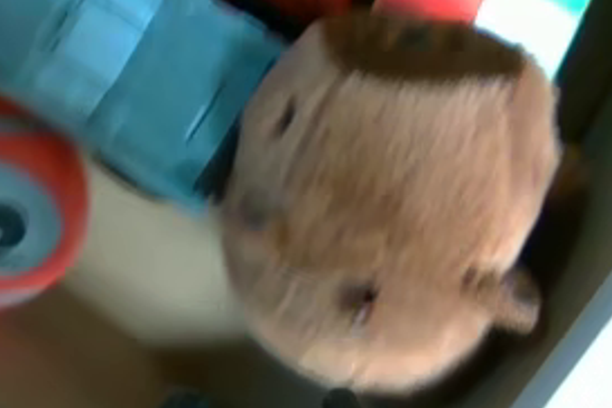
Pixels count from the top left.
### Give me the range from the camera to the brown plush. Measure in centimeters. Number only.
14.0

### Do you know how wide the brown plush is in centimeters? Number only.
6.0

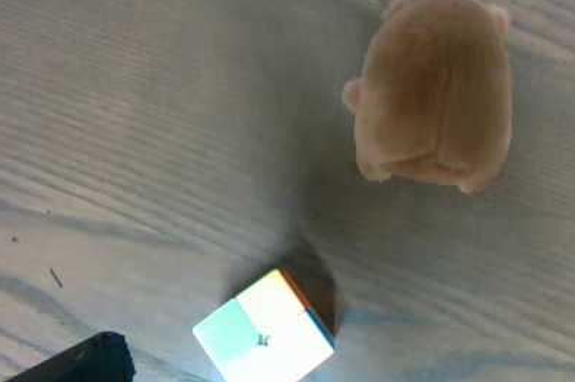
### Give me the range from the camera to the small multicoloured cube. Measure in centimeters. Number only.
22.4

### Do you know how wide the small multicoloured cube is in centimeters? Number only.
5.1

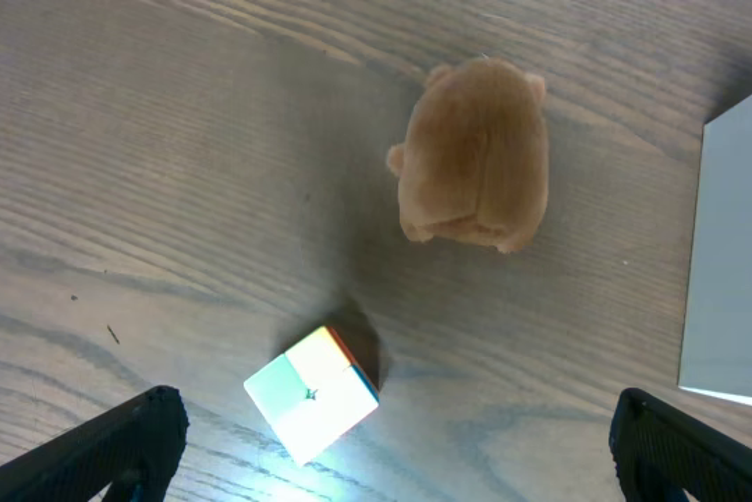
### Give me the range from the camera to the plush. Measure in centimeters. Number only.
22.7

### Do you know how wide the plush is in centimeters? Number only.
9.8

